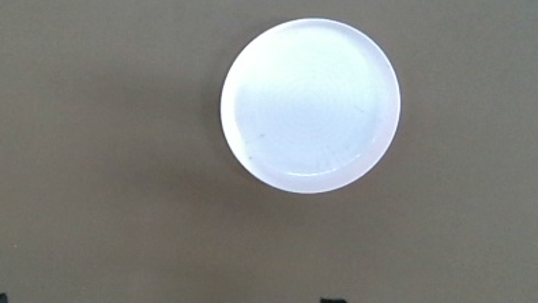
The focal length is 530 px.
1. Tell me the distance from the camera to the white plate at (311,94). I need it in millimeters.
~557 mm
2. How wide should I open the fingers to get around the white plate at (311,94)? I need it in millimeters.
~185 mm
